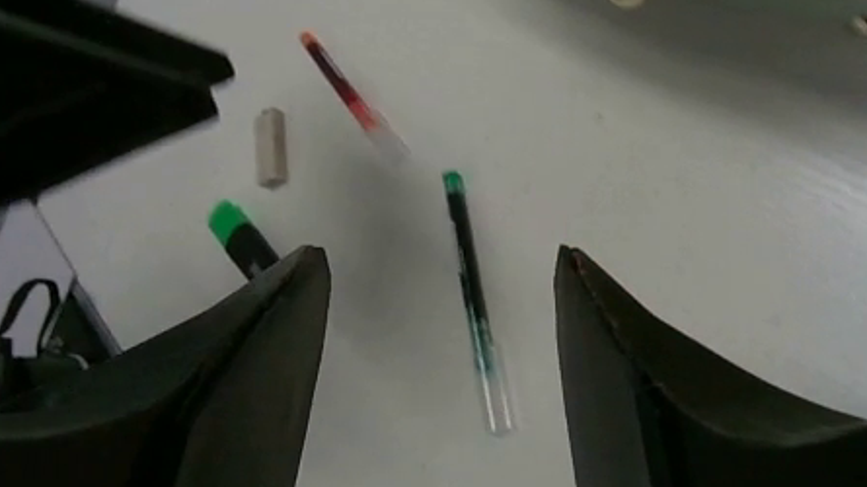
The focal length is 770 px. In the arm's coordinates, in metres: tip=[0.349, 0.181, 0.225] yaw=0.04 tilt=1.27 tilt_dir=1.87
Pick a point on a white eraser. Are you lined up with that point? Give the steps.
White eraser: at (271, 127)
Where the gripper would land if lowered vertically: (783, 338)
Error right in the picture ≈ -0.329 m
Error up in the picture ≈ 0.158 m
Picture right, in the arm's axes = (cos(yaw), sin(yaw)) = (cos(0.04), sin(0.04)) = (0.999, 0.040)
Picture up, in the arm's axes = (-sin(yaw), cos(yaw)) = (-0.040, 0.999)
Move = error right · picture right + error up · picture up = -0.329 · (0.999, 0.040) + 0.158 · (-0.040, 0.999) = (-0.335, 0.145) m
Target = tip + move = (0.349, 0.181) + (-0.335, 0.145) = (0.014, 0.326) m
Length of the move = √((-0.335)² + 0.145²) = 0.365 m
Lined up (within 0.02 m)? 0.365 ≥ 0.02, so no
